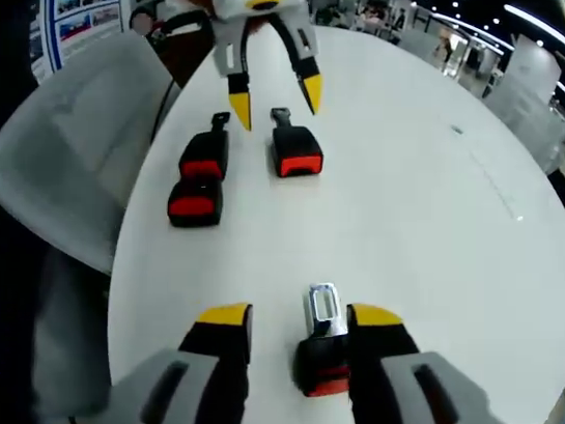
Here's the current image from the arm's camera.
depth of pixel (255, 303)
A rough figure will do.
16 cm
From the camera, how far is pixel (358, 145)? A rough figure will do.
29 cm
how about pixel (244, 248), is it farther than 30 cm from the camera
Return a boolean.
False
